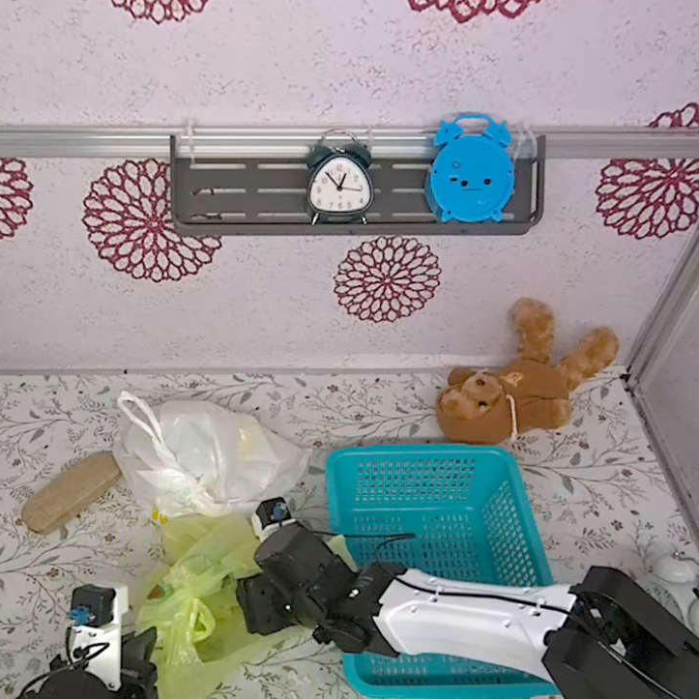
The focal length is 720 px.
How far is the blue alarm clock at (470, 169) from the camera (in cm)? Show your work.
Endpoints: (426, 169), (515, 169)
Real size ≈ 11.2 cm
Size in pixels = 515 - 426 = 89 px
Distance from the camera = focal length · real size / size in pixels = 720 · 11.2 / 89 = 90.6 cm
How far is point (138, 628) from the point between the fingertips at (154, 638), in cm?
3.0
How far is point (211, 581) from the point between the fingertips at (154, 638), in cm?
8.3
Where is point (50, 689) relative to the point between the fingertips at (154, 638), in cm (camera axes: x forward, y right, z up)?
-20.6, -4.7, 1.7
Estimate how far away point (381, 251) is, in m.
1.11
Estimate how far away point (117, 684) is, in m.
0.65
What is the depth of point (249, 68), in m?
0.89
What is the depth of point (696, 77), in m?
0.91
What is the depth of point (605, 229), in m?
1.08
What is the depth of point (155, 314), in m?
1.19
